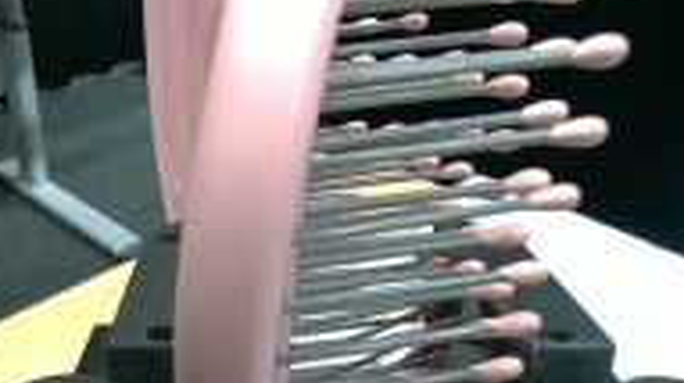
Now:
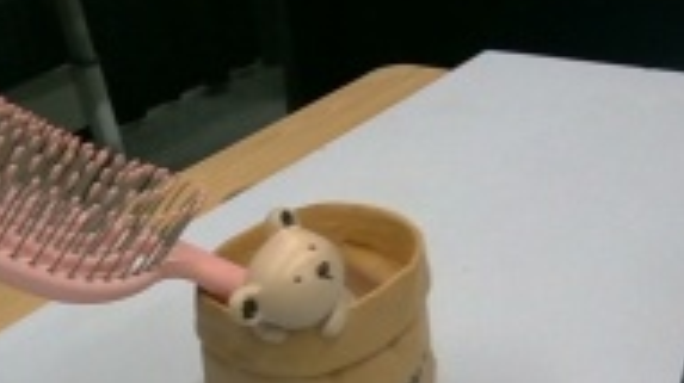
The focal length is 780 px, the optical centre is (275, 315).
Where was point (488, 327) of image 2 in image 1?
out of view
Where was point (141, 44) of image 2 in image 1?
[77, 8]
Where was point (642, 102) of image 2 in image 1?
[653, 298]
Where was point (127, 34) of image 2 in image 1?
out of view
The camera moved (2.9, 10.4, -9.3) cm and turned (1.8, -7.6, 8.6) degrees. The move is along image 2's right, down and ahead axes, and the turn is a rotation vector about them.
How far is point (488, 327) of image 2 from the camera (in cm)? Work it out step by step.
Match in image 1: out of view, so can't triangulate
Estimated depth ≈ 33.2 cm
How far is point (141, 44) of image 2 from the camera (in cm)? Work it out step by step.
Match in image 1: (77, 8)
Lens distortion: small
Corrected for the turn = (77, 8) rotated by (-1.8, 7.6, -8.6) degrees = (146, 68)
Parallax in y = 68 - 44 = 24 px
Pixels from centre = 68 - 315 = -247 px
Depth = (focal length · move down - pixels from centre · move ahead) / parallax = (780 · 10.4 - (-247) · (-9.3)) / 24 = (8112 - 2297.1) / 24 = 5814.9 / 24 = 242.3 cm
